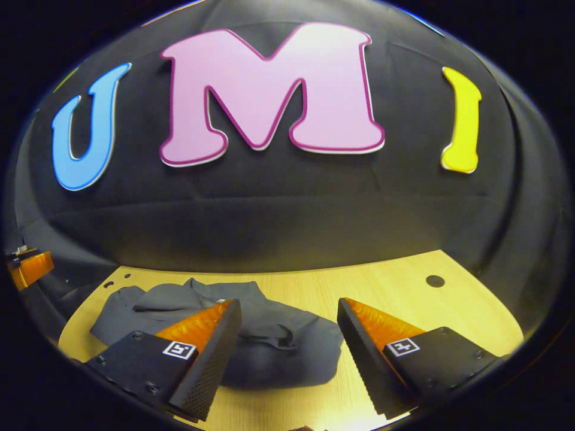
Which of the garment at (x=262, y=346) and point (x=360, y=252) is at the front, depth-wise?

garment at (x=262, y=346)

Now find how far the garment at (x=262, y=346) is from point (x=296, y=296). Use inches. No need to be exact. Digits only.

6

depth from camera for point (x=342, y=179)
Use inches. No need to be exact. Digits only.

12

